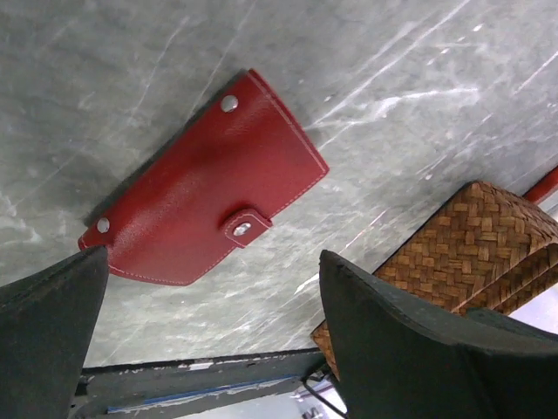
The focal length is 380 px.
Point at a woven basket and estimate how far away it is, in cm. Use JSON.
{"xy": [491, 252], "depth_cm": 32.2}
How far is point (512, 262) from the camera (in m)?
0.309
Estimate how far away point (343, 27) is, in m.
0.161
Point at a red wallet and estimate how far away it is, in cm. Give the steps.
Position in the image: (240, 166)
Edge pixels: (125, 277), (291, 116)
Size in the image = √((291 − 125)² + (277 − 116)²) = 231 px
Physical size ≈ 10.4 cm
Depth = focal length × physical size / size in the image = 380 × 10.4 / 231 = 17.1 cm
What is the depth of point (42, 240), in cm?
17.0
